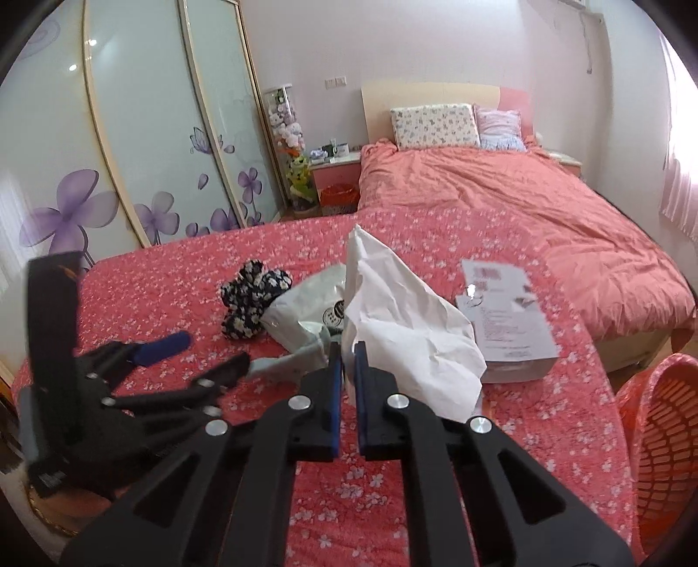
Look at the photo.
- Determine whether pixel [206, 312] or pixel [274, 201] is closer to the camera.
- Pixel [206, 312]
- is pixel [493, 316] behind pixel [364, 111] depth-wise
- No
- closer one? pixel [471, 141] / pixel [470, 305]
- Pixel [470, 305]
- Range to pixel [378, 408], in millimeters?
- Around 77 mm
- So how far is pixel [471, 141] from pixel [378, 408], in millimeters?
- Around 2143 mm
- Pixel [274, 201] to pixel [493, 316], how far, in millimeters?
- Around 2309 mm
